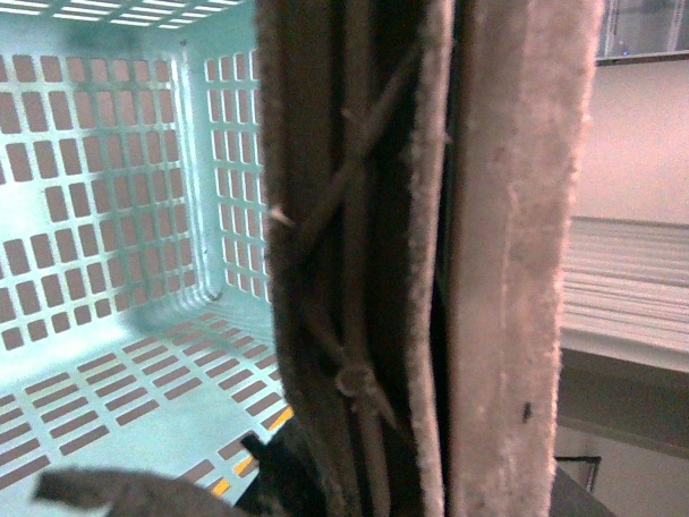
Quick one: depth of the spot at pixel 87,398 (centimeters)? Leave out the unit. 27.2
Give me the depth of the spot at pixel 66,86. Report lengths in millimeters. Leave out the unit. 264
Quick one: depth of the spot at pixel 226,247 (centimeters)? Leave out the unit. 35.5
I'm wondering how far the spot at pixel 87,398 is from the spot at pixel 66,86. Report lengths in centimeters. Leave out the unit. 18.7
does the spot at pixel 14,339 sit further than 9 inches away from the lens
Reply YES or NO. YES
